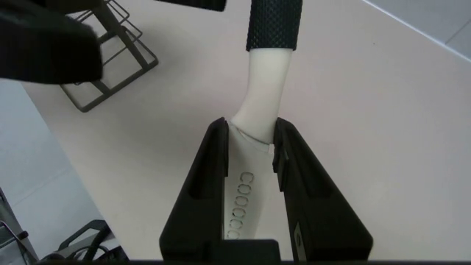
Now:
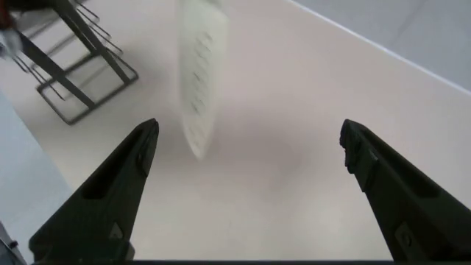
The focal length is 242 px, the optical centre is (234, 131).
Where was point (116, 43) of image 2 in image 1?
[135, 23]
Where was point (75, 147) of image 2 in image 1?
[87, 135]
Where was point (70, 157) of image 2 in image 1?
[81, 145]
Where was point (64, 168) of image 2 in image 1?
[75, 157]
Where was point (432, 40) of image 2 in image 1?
out of view
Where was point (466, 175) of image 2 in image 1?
out of view
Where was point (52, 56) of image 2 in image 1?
hidden
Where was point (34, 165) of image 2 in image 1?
[41, 143]
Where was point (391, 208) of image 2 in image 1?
on the gripper
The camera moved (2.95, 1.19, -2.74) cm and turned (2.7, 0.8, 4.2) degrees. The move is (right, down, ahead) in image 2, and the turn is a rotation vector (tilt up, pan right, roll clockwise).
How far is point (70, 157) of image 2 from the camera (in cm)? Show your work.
Match in image 1: (81, 145)
Lens distortion: small
With the camera's turn undone = (81, 145) rotated by (-2.7, -0.8, -4.2) degrees = (77, 168)
Disparity in y = 168 - 157 = 11 px
Pixels from centre = 168 - 131 = 37 px
Depth = (focal length * move down - pixels from centre * move ahead) / disparity = (242 * 1.19 - 37 * (-2.74)) / 11 = (287.98 - (-101.38)) / 11 = 389.36 / 11 = 35.4 cm
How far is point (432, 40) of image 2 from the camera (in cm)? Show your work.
Match in image 1: out of view, so can't triangulate
Depth: about 38.2 cm
